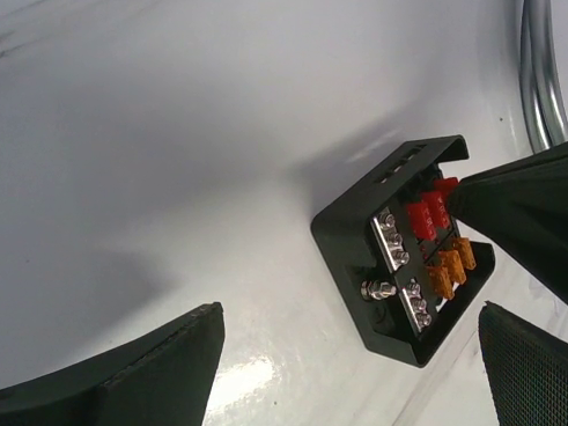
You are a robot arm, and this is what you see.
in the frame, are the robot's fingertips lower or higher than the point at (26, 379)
In the frame, the robot's fingertips appear higher than the point at (26, 379).
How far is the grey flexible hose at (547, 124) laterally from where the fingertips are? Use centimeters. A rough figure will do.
Measured left/right from the fingertips, the grey flexible hose at (547, 124) sits 15 centimeters to the right.
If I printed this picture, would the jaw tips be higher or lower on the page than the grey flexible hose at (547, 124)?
The jaw tips are lower in the picture.
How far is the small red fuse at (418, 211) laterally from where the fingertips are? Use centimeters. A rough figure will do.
Measured left/right from the fingertips, the small red fuse at (418, 211) sits 4 centimeters to the right.
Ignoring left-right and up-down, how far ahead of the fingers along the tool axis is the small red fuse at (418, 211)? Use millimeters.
The fingertips would draw even with the small red fuse at (418, 211) after a forward move of 67 millimeters.
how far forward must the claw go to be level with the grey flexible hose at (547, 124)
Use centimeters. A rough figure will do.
Projected onto the approach axis, the distance from the fingertips to the grey flexible hose at (547, 124) comes to 21 centimeters.
